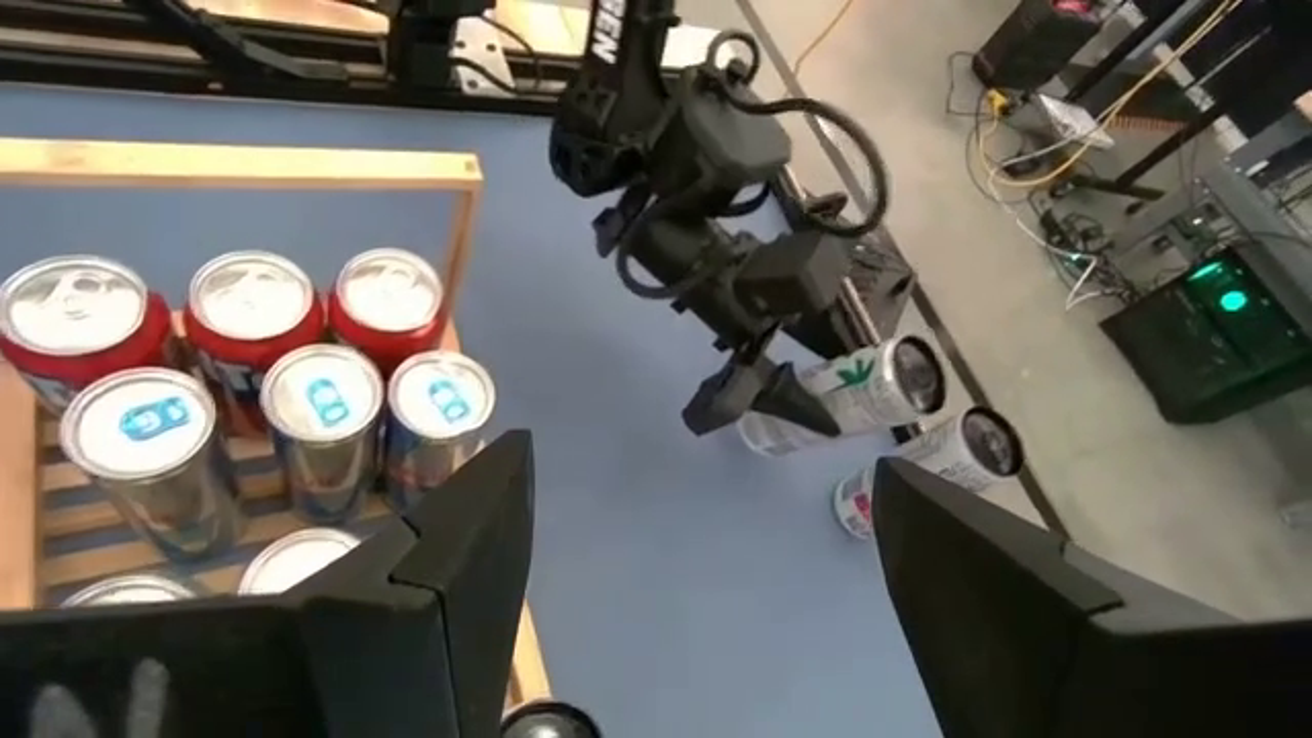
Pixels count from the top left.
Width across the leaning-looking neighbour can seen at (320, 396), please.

approx. 52 mm

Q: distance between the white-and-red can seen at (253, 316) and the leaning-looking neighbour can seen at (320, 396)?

approx. 62 mm

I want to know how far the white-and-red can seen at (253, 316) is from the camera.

approx. 336 mm

